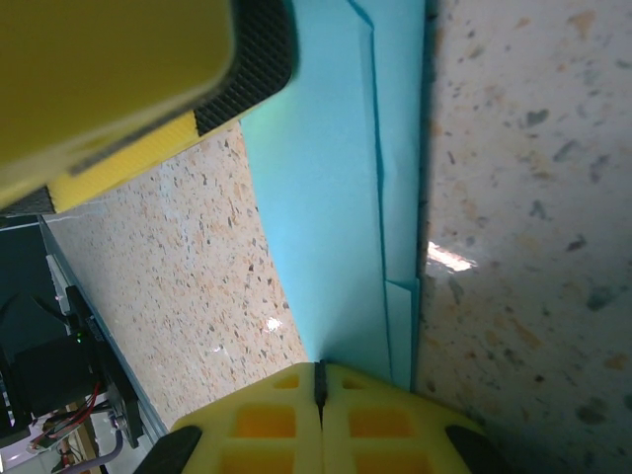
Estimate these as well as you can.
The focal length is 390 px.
Question: For this image, is the camera closer to the surface at (312, 305) or not, when compared with the surface at (308, 409)?
1: No
2: Yes
Answer: 1

Question: For this image, is the camera closer to the surface at (459, 351) or not, when compared with the surface at (102, 245)?
1: No
2: Yes
Answer: 2

Question: For this image, is the camera closer to the surface at (218, 154) or not, when compared with the surface at (513, 405)?
1: Yes
2: No
Answer: 2

Question: What depth does the camera see the surface at (316, 396) at?
1: 147 millimeters
2: 73 millimeters
3: 298 millimeters
4: 36 millimeters
Answer: 2

